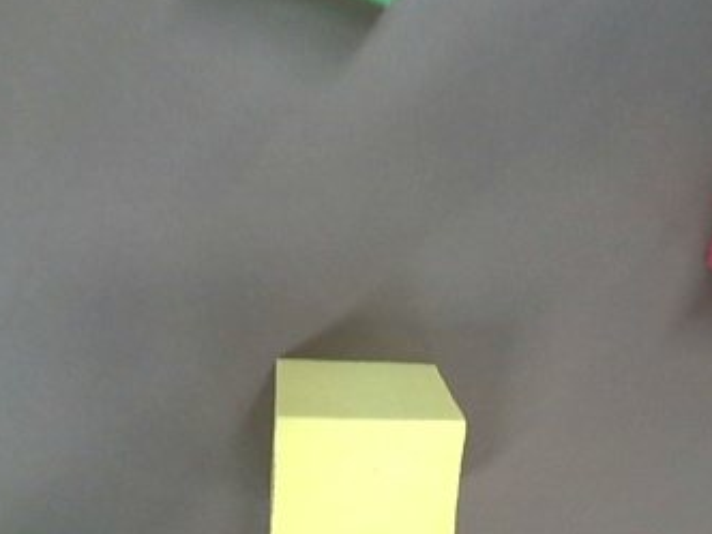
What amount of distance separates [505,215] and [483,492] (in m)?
0.114

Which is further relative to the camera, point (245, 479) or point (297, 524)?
point (245, 479)

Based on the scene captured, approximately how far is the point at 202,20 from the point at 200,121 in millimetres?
34

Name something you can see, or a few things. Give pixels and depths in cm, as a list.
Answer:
- yellow block (365, 472): 26.5 cm

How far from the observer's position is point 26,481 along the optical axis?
1.038 ft

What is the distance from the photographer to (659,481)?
1.125 ft

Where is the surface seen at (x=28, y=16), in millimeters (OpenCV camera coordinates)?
(-110, -85, 288)

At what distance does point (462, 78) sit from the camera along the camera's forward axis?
305 mm

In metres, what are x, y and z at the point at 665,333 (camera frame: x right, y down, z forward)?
(0.126, 0.027, 0.331)

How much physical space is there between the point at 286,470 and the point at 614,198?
162mm

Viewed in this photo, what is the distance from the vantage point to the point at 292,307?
0.315m

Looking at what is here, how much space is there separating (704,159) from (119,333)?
0.233 m

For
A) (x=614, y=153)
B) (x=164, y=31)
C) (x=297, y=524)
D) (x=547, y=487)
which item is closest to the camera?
(x=297, y=524)

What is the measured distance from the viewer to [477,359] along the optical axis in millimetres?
325

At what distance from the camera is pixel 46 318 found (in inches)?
12.07

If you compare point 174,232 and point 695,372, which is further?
point 695,372

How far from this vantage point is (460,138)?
30.9 centimetres

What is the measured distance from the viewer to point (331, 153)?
0.306 meters
